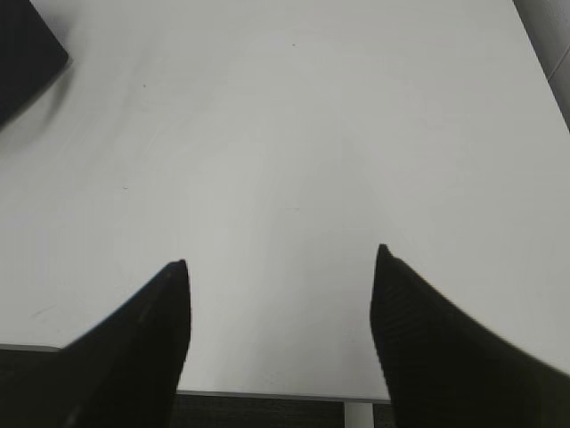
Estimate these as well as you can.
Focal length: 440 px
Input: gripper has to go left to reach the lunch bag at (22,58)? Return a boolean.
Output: true
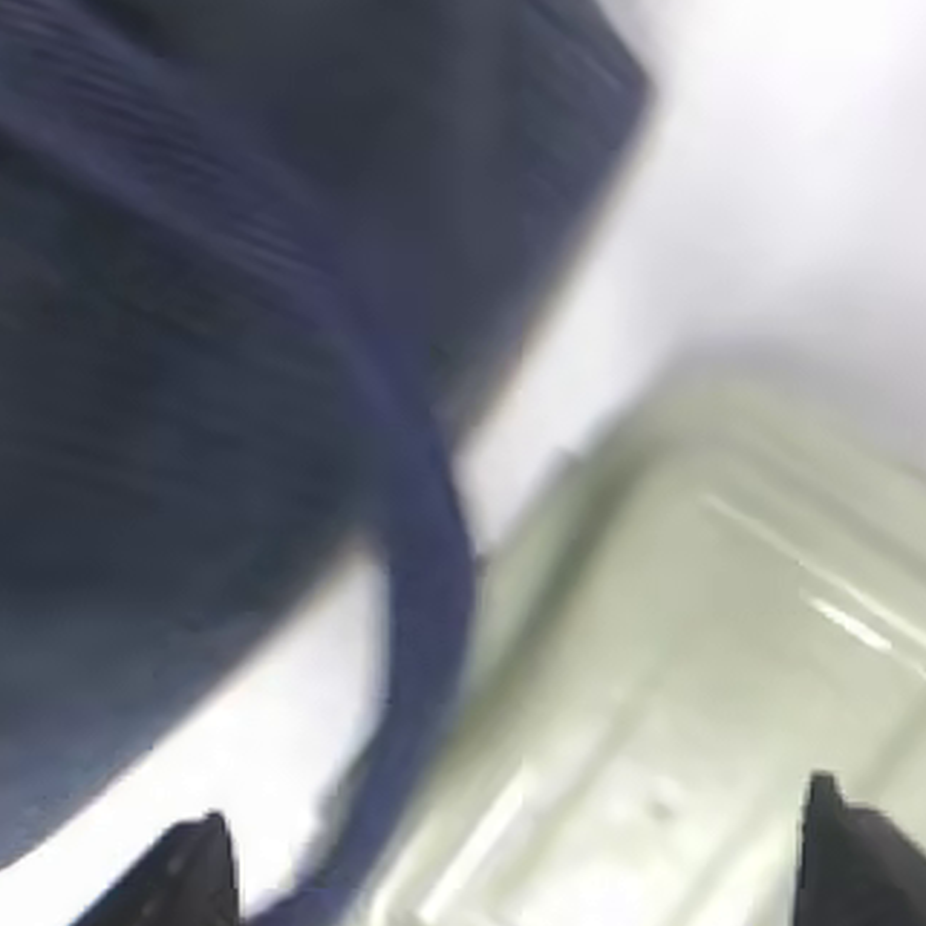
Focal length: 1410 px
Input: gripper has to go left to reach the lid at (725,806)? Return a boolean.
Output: false
